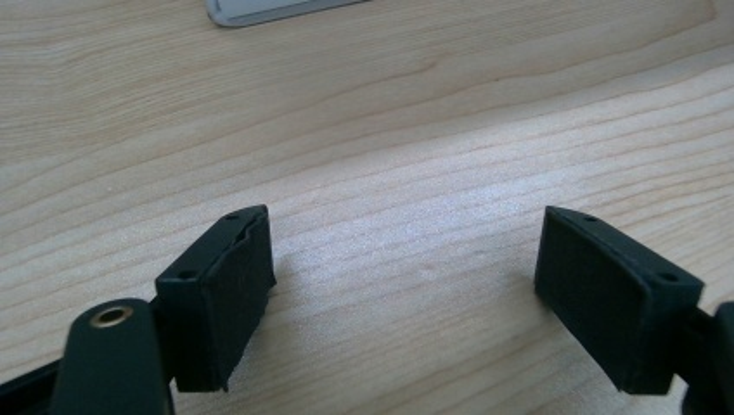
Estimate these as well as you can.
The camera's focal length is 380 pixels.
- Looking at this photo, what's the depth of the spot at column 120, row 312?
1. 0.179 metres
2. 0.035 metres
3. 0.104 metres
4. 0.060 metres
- 4. 0.060 metres
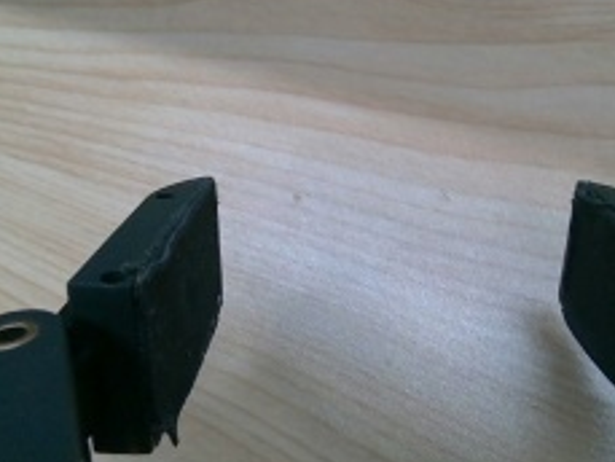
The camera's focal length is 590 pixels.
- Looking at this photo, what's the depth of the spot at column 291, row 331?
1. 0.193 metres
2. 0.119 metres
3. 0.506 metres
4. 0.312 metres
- 2. 0.119 metres
